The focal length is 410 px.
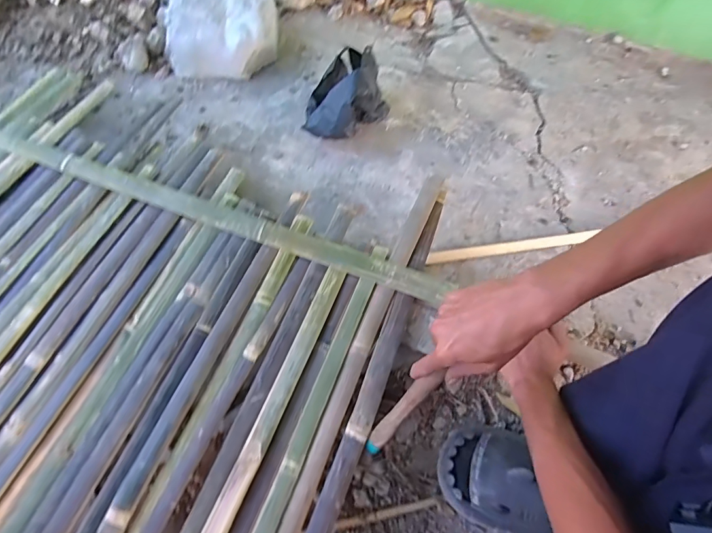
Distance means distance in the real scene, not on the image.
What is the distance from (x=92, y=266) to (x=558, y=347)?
28.12 inches

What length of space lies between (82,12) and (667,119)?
4.707 feet

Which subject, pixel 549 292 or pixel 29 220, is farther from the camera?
pixel 29 220

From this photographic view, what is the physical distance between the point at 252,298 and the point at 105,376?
0.226 m

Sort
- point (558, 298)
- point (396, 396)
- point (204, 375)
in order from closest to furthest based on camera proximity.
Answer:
point (558, 298)
point (204, 375)
point (396, 396)

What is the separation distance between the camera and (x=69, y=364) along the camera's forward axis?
58.6 centimetres

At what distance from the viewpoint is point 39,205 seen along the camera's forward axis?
0.711m

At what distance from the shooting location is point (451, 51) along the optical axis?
1030 mm

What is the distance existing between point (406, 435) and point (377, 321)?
0.180 m

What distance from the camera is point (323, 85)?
0.868 metres

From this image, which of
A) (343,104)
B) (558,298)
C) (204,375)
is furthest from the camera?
(343,104)

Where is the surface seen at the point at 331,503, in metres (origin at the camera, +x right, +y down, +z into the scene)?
(-0.030, 0.287, 0.501)

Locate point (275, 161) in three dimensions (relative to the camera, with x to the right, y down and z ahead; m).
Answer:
(-0.166, -0.218, 0.854)

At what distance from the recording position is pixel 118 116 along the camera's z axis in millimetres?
916

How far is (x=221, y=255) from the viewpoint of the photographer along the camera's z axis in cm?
66.2

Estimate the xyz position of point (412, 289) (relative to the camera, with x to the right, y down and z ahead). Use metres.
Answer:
(0.085, 0.035, 0.621)

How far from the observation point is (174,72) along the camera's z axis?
953mm

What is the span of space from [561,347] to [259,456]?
0.435 m

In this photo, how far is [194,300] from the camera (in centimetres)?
62.4

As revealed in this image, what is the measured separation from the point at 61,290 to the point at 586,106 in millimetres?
1112

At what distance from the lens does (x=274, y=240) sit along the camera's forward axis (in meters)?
0.654

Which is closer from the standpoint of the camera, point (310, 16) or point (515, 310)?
point (515, 310)

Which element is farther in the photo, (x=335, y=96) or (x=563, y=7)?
(x=563, y=7)
